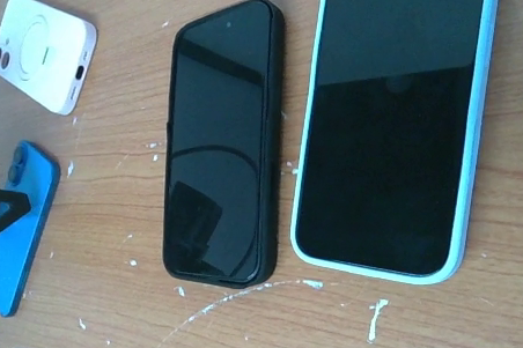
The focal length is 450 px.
Q: Suppose someone exchanges the positions of the larger black-screened phone @ (392,106) and the slim slab phone @ (221,141); where would the slim slab phone @ (221,141) sit relative to the larger black-screened phone @ (392,106) in the photo, left or right?
Options: left | right
A: right
Q: A robot computes the horizontal offset from the slim slab phone @ (221,141) to the larger black-screened phone @ (392,106) in image pixels, with x increasing rightward. Is that offset positive or negative?
Options: positive | negative
A: positive
Q: To tow the rounded plastic case @ (45,53) closer to the centre of the photo, which side of it should the rope be tied to, right or left?
Options: left | right
A: right
